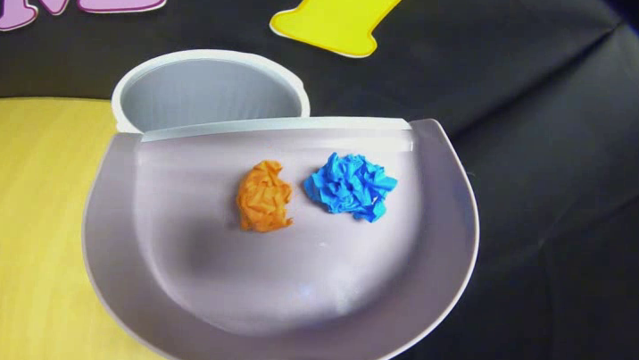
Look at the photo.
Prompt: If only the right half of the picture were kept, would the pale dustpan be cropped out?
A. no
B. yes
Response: B

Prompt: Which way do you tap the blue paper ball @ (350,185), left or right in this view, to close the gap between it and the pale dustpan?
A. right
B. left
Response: B

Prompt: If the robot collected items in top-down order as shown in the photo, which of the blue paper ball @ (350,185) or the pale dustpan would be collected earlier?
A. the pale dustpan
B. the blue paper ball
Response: B

